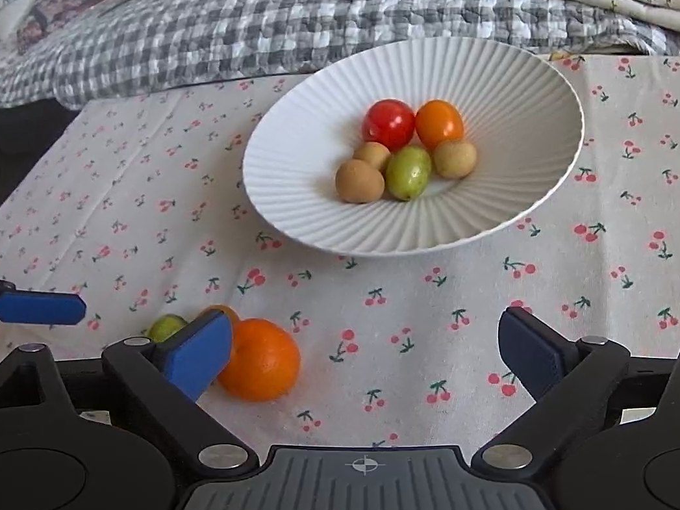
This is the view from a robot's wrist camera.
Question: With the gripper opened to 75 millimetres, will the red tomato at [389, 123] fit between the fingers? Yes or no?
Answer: Yes.

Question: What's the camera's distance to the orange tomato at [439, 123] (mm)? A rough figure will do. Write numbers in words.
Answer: Three hundred four millimetres.

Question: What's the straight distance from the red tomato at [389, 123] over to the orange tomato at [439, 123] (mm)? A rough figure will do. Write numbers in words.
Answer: Thirty-two millimetres.

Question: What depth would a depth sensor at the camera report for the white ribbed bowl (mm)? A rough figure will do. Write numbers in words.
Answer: Two hundred ninety-seven millimetres.

